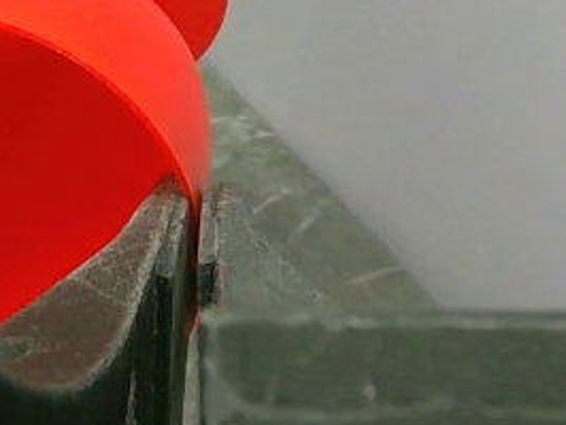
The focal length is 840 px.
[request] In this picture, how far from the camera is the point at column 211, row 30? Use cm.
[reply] 28.8 centimeters
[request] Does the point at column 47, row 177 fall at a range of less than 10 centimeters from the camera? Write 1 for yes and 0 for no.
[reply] 0
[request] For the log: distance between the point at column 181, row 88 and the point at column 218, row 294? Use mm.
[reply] 66 millimeters
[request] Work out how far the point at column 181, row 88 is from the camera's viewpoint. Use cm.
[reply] 15.0 centimeters
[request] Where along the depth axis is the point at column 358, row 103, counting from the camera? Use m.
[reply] 0.742 meters
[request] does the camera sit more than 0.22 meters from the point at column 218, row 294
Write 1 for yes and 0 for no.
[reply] 0
